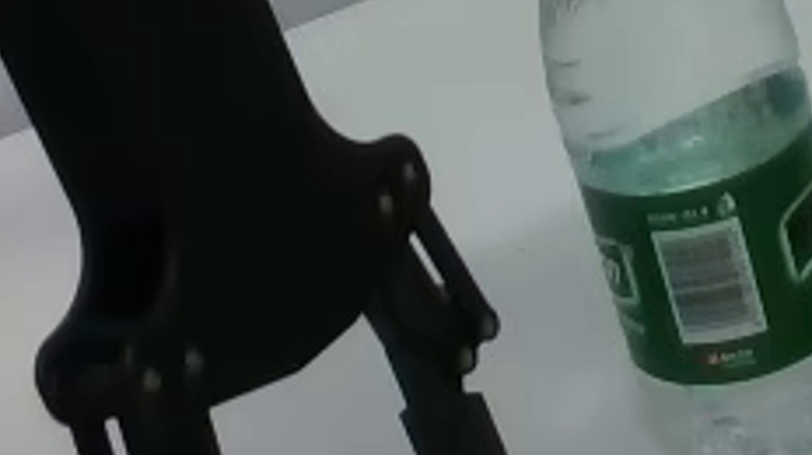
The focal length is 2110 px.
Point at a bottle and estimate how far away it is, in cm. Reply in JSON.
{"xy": [673, 57], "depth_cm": 48.2}
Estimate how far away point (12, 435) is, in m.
0.64
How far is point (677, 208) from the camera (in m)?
0.49
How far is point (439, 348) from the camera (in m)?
0.46
